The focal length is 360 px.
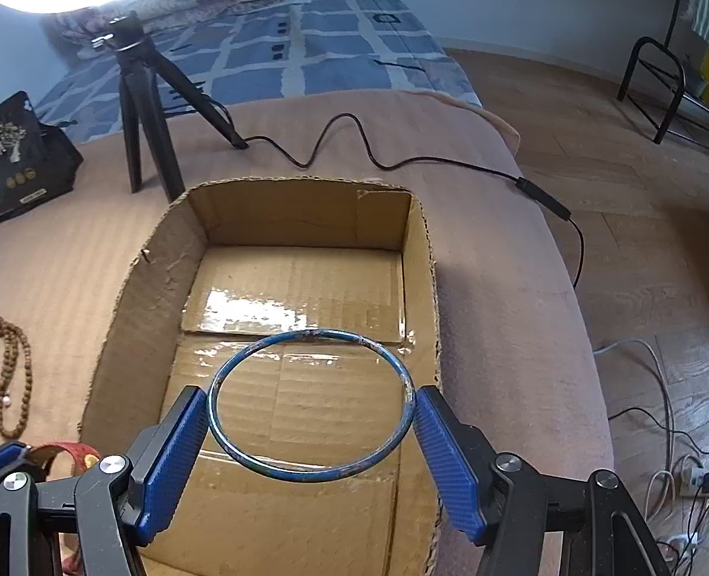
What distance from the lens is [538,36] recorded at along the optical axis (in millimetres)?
1180

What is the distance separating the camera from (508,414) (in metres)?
0.21

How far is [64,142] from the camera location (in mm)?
324

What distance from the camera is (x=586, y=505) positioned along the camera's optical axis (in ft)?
0.21

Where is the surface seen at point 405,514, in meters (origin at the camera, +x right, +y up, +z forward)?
(0.030, -0.116, 0.161)

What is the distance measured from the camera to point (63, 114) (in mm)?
505

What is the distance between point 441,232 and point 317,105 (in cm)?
22.6

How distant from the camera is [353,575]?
155 mm

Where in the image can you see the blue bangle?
(224, 436)

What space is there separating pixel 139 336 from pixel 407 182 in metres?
0.26

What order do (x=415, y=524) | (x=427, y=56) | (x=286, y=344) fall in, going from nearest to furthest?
(x=415, y=524)
(x=286, y=344)
(x=427, y=56)

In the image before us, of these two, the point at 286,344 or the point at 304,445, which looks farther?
the point at 286,344

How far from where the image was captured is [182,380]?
0.22m

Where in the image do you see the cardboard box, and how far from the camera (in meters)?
(422, 271), 0.208 meters

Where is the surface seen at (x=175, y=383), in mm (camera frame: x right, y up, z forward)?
(-119, -64, 216)

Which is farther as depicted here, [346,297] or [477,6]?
[477,6]

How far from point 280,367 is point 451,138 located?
299 millimetres

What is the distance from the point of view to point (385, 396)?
0.703 feet

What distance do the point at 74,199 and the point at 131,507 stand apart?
0.43 meters
